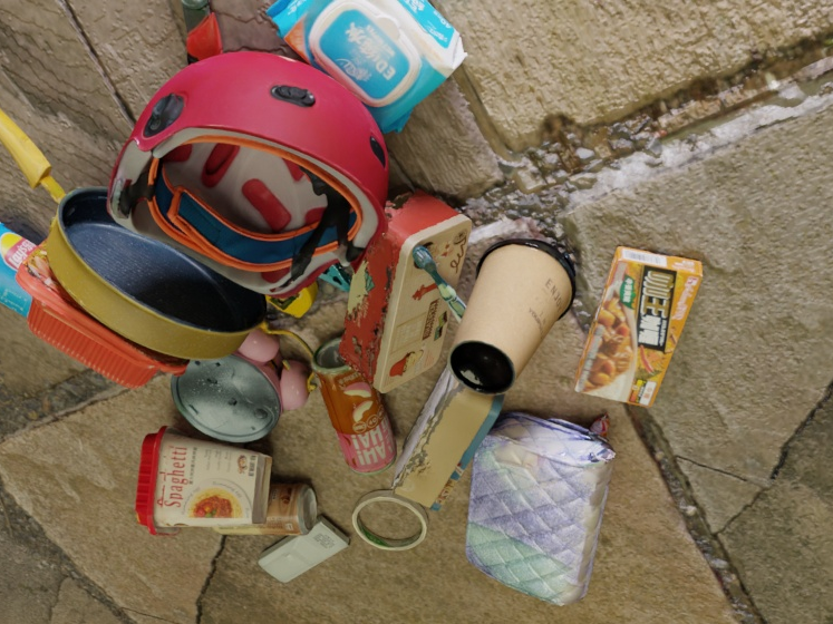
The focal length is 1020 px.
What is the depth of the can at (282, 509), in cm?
116.6
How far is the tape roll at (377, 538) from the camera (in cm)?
116.7
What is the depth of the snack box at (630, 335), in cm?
93.3
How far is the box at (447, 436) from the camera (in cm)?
100.8
